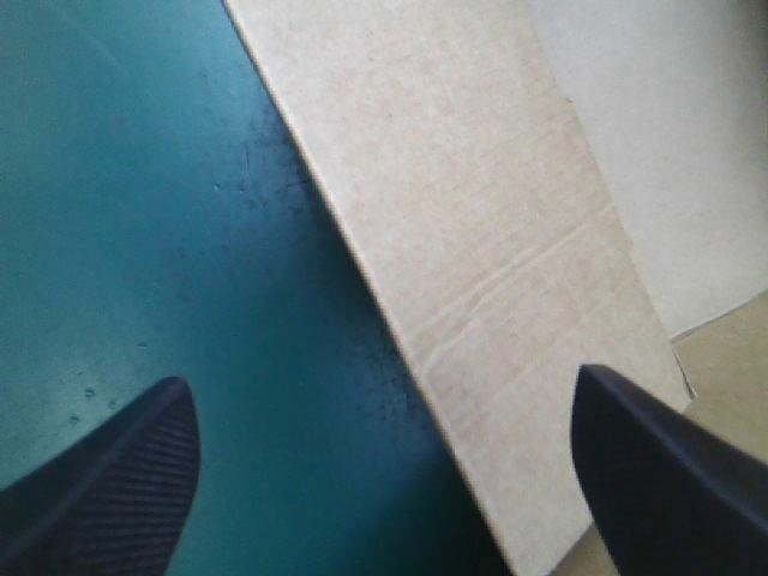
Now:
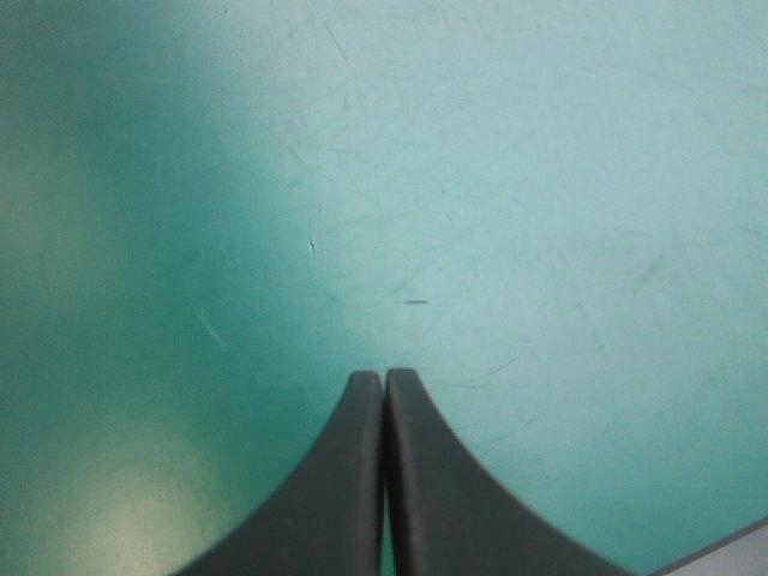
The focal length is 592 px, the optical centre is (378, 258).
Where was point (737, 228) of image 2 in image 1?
out of view
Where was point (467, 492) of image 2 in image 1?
on the gripper
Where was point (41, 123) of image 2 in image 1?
out of view
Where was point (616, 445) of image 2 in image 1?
out of view
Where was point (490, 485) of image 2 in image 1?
on the gripper
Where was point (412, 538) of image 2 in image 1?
on the gripper
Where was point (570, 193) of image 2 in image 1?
out of view
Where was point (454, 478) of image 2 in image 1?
on the gripper
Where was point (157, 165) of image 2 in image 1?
out of view
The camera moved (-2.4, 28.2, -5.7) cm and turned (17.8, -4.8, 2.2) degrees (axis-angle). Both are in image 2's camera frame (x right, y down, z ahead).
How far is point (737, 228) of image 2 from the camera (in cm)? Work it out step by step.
Same point in image 1: out of view, so can't triangulate
Depth ≈ 26.6 cm
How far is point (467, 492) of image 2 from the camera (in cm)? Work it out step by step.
Same point in image 1: it moves with the camera, so can't triangulate
Depth ≈ 7.5 cm
